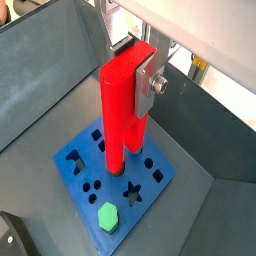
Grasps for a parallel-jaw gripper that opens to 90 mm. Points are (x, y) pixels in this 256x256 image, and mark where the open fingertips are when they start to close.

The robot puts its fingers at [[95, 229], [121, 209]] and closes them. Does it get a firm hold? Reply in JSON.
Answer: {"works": true}

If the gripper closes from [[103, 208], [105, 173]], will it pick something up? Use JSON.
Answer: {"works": false, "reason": "finger_hits_object"}

